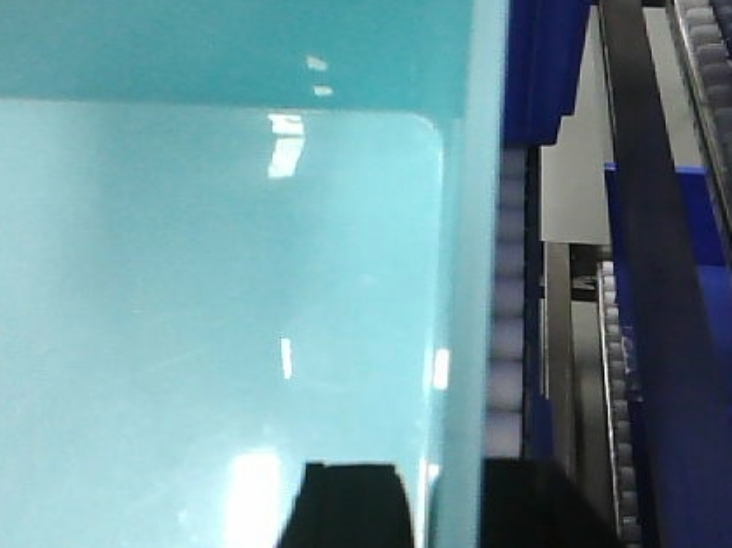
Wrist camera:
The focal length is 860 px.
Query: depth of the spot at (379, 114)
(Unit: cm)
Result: 24.8 centimeters.
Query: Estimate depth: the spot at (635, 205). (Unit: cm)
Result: 58.0 centimeters.
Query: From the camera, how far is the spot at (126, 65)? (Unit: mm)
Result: 241 millimeters.
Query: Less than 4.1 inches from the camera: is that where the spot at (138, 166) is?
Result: No.
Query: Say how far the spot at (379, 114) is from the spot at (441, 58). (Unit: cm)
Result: 2.4 centimeters.
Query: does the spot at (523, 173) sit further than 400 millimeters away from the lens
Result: Yes.
